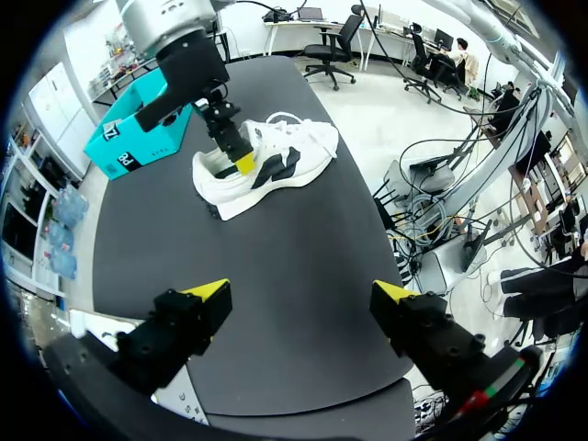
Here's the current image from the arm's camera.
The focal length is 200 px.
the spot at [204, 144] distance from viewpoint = 41 cm
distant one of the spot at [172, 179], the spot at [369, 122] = the spot at [369, 122]
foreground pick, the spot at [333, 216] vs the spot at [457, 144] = the spot at [333, 216]
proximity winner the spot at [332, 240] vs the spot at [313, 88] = the spot at [332, 240]
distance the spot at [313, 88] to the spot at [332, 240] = 217 cm
